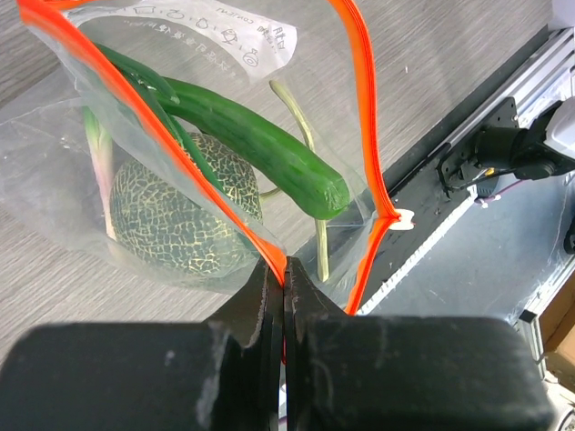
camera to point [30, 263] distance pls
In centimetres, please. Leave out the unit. 29
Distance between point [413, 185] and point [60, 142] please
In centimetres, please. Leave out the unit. 43
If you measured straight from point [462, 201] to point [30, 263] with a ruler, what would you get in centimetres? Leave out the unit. 58
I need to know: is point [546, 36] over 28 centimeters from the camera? Yep.
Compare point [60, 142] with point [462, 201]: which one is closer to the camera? point [60, 142]
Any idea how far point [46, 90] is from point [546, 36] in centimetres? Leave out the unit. 77
